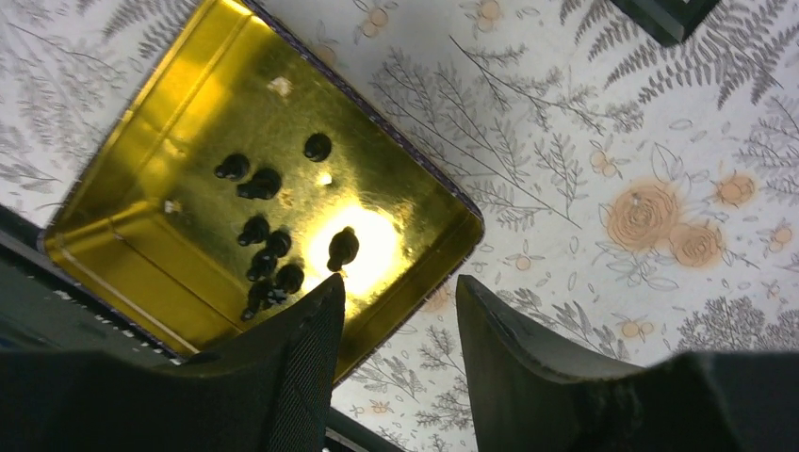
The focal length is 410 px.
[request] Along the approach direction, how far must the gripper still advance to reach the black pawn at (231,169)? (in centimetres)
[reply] 9.8
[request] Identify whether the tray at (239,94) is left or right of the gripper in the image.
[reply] left
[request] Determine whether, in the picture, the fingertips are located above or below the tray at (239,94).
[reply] below
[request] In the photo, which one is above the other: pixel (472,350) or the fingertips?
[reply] the fingertips
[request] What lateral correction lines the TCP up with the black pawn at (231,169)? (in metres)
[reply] left by 0.100
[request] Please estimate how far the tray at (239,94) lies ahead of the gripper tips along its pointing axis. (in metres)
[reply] 0.127
